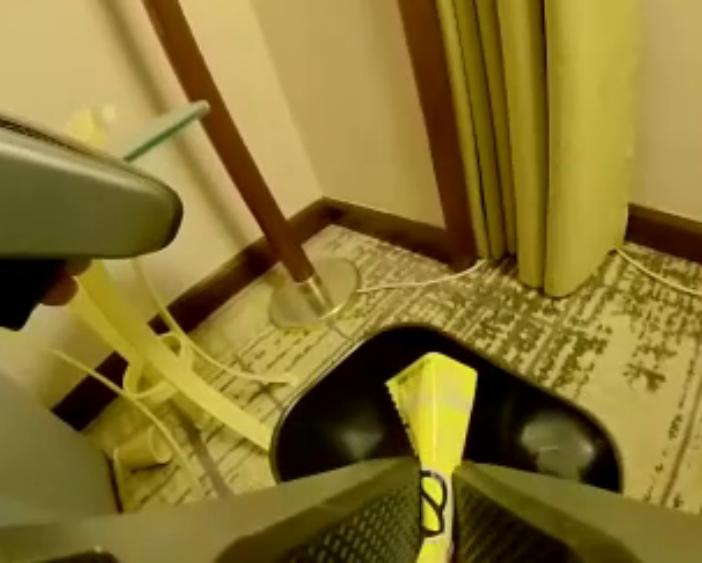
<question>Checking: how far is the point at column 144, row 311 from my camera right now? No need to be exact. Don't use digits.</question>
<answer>one hundred one centimetres</answer>
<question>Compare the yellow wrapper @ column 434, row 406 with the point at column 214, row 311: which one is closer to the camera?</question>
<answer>the yellow wrapper @ column 434, row 406</answer>
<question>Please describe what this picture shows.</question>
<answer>A gripper holds a yellow packet above a black bin in the corner of a carpeted room, with a pole on a round base, a long curtain and several loose cords nearby.</answer>
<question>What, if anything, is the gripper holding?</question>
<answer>A yellow wrapper or packet</answer>
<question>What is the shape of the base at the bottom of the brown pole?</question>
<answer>Round and flat</answer>
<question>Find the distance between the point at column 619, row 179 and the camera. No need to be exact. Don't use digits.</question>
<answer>fifty-five centimetres</answer>
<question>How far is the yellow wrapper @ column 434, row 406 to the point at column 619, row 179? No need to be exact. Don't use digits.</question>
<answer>seventy-one centimetres</answer>
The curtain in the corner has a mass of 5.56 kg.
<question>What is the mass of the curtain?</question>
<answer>The mass of the curtain is 5.56 kg.</answer>
